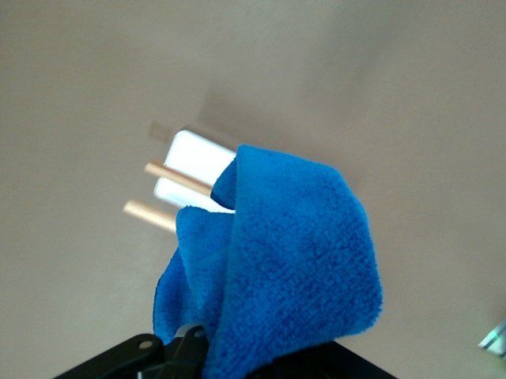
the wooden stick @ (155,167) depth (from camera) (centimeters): 33
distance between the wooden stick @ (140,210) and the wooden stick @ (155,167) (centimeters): 5
